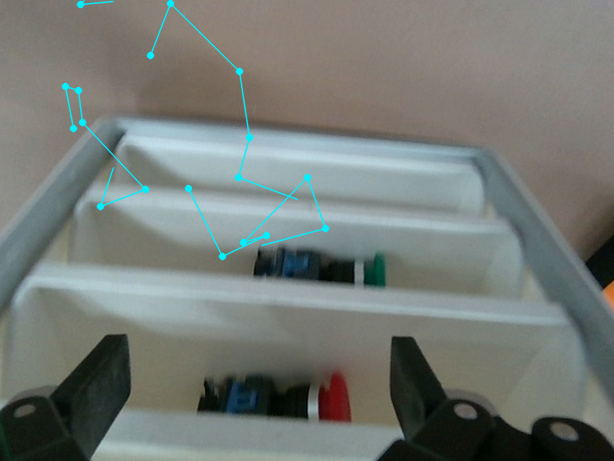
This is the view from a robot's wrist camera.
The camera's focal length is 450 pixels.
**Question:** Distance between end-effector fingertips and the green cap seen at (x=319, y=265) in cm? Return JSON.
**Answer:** {"answer_cm": 10.8}

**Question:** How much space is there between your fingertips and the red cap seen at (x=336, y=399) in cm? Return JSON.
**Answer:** {"answer_cm": 8.1}

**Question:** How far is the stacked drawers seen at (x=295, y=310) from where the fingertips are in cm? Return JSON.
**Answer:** {"answer_cm": 4.0}

